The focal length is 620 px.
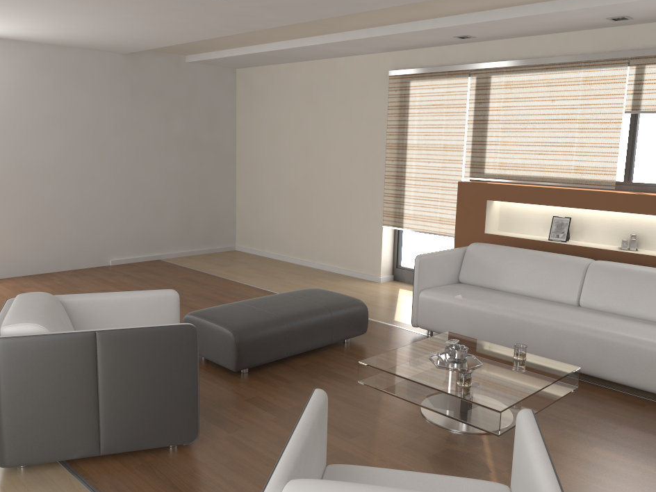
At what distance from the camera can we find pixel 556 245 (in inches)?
212

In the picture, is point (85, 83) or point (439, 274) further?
point (85, 83)

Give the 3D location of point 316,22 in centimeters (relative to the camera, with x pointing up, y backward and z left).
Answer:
(199, -552, 10)

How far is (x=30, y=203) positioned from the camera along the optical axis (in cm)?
675

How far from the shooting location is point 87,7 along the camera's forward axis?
4.73 metres

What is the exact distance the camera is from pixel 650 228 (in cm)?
507

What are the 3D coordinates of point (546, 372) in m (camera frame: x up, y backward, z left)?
(-0.70, -3.44, -1.22)

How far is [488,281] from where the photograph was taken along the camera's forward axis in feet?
16.9

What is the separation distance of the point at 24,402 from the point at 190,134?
578 cm

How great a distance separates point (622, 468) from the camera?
3.01 metres

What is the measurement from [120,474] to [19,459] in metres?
0.45

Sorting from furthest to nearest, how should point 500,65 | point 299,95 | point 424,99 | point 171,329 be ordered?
point 299,95 > point 424,99 > point 500,65 > point 171,329

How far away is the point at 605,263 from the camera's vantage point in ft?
15.2

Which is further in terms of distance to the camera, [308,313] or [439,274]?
[439,274]

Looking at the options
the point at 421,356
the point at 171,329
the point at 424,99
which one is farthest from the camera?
the point at 424,99

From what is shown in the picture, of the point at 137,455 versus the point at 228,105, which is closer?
the point at 137,455

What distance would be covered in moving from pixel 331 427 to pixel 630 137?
3.63 metres

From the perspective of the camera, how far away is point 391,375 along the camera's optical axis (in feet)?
11.0

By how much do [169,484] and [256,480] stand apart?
0.39 metres

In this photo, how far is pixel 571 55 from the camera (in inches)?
205

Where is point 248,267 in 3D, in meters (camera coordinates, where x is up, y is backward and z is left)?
(-0.26, -7.63, 0.99)

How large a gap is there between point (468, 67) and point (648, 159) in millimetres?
1808

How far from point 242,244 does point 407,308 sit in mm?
3527
